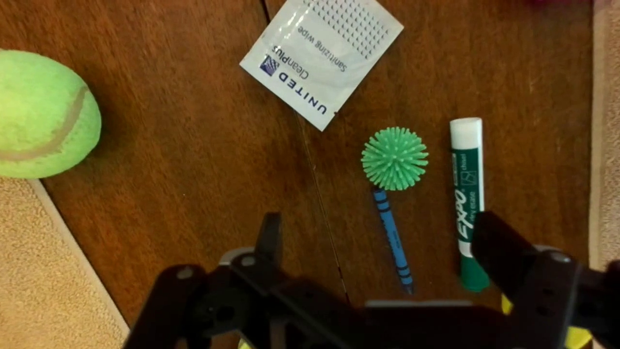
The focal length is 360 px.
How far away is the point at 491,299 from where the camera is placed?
0.270 m

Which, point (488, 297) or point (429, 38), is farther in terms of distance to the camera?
point (488, 297)

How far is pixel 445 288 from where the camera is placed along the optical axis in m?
0.264

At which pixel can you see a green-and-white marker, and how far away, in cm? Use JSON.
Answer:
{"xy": [469, 194], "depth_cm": 22.9}

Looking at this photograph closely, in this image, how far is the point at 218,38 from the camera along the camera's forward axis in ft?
0.696

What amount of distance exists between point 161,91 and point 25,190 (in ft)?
0.344

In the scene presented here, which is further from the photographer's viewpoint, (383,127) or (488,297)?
(488,297)

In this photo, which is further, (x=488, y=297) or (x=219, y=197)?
(x=488, y=297)

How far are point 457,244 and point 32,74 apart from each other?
0.885ft

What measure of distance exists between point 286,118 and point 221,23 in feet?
0.221

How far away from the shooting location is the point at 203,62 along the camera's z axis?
0.215 meters

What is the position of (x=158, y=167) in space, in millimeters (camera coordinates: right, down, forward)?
(-98, -6, 228)

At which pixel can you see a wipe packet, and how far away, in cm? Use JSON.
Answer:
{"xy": [321, 58], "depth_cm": 21.5}

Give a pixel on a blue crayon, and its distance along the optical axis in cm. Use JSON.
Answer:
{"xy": [393, 237], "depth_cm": 23.7}

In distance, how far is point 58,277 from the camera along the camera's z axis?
237mm

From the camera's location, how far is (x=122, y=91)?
0.216m

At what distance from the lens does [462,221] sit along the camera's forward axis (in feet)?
0.780

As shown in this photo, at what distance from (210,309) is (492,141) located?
210 mm

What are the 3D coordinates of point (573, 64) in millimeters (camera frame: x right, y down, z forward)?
(169, -73, 230)

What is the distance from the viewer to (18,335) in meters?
0.244
